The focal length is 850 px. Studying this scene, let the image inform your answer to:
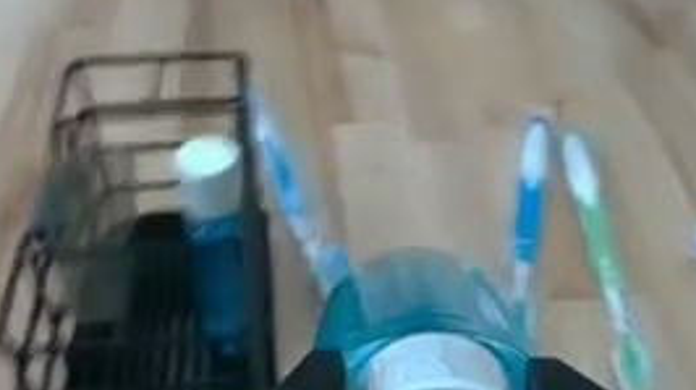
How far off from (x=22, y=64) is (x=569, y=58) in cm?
40.5

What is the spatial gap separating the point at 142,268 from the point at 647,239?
27.9 centimetres

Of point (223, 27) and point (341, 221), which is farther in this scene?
point (223, 27)

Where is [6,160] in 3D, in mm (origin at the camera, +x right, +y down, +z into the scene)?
(-216, -21, 540)

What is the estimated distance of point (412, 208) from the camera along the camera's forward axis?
1.640 feet

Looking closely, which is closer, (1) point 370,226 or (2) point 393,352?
(2) point 393,352

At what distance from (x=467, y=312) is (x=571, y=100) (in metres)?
0.503

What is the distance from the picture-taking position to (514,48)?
0.644 m

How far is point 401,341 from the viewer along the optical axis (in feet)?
0.337

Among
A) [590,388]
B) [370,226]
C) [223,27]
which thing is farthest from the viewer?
[223,27]

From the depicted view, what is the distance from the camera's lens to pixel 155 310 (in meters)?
0.398

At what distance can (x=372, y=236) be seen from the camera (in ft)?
1.563

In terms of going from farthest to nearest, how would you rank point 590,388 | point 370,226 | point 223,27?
point 223,27 → point 370,226 → point 590,388

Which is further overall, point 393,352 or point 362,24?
point 362,24

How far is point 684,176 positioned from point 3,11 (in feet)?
1.768

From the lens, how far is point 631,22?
2.231 ft

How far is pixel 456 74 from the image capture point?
24.28 inches

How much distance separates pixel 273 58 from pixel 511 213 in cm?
23.2

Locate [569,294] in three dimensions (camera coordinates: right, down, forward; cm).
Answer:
(11.7, 5.3, 44.4)

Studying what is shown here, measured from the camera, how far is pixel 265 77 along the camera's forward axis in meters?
0.612

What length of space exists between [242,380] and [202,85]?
28.5 cm

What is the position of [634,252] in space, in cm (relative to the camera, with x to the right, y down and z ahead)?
(16.0, 3.3, 47.1)

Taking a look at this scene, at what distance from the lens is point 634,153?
0.544 m
